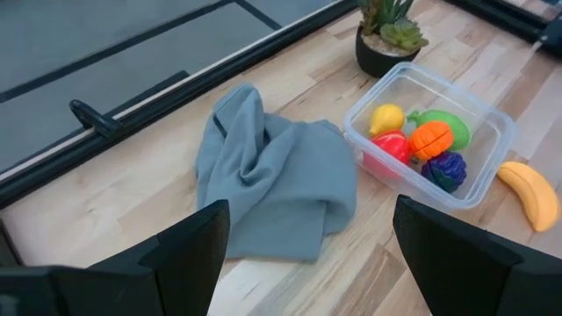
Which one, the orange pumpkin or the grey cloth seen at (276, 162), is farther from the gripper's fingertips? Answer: orange pumpkin
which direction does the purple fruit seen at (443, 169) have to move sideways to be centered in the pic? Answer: left
